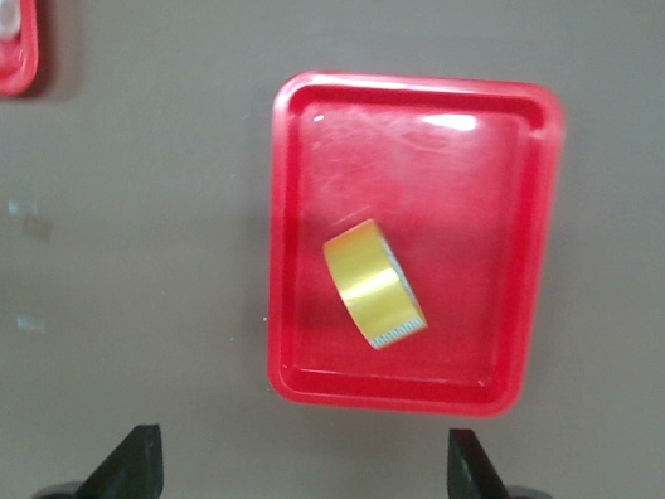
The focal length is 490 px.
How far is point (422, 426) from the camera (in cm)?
55.2
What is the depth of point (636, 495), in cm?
55.8
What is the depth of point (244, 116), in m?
0.479
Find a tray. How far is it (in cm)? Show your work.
Pixel: (314, 184)
Opposite edges: (401, 410), (420, 78)
Apparent size = √((420 − 401)² + (410 − 78)²) = 333 px
Real size ≈ 32.9 cm
Depth = focal length × real size / apparent size = 490 × 32.9 / 333 = 48.4 cm
